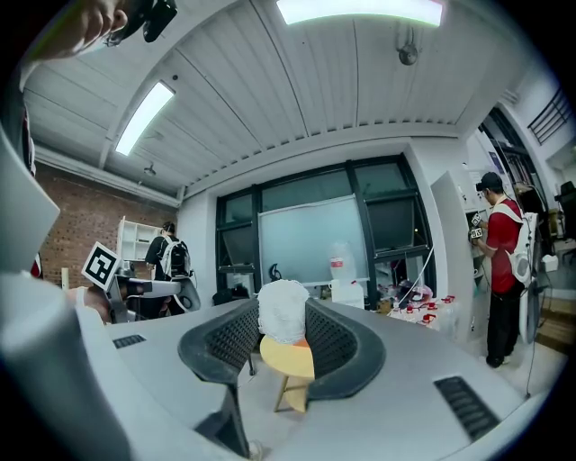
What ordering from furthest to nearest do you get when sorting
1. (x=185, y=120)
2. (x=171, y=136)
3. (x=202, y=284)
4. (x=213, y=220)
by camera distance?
(x=213, y=220), (x=202, y=284), (x=171, y=136), (x=185, y=120)

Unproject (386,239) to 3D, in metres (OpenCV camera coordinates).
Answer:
(1.506, 0.109, 1.747)

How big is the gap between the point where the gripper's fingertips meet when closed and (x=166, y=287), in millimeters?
250

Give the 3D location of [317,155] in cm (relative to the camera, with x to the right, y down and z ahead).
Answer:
(47.2, -113.0, 180.7)

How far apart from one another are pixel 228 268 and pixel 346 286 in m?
2.01

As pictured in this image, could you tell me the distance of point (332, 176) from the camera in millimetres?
2109

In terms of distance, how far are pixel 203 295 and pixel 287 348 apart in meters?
2.19

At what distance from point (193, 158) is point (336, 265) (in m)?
2.62

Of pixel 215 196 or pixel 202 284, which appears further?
pixel 215 196

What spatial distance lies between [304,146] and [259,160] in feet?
2.45

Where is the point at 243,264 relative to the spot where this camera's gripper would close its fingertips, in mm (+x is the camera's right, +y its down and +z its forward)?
(-739, 517, 2252)

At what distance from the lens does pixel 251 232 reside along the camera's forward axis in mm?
2266

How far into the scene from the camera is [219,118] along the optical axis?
4.262 feet

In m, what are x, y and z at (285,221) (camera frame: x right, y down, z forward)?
(0.012, -0.172, 2.190)

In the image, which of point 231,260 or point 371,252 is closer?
point 371,252

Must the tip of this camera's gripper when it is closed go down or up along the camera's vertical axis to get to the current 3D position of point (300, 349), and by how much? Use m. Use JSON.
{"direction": "down", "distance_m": 0.556}

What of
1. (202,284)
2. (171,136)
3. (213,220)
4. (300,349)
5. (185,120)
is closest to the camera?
(300,349)

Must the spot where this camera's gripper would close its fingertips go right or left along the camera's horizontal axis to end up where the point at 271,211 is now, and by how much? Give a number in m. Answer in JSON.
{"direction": "left", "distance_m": 0.226}

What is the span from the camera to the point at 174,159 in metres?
1.74

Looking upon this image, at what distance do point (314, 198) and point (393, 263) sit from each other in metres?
1.71

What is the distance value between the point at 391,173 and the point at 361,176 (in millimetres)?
540

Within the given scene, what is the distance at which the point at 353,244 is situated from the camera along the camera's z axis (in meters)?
1.80

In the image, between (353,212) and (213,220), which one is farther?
(213,220)

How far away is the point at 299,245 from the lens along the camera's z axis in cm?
206.3

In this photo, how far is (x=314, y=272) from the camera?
75.98 inches

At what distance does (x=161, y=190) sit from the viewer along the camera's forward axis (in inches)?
95.89

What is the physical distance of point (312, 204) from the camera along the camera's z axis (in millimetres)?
2080
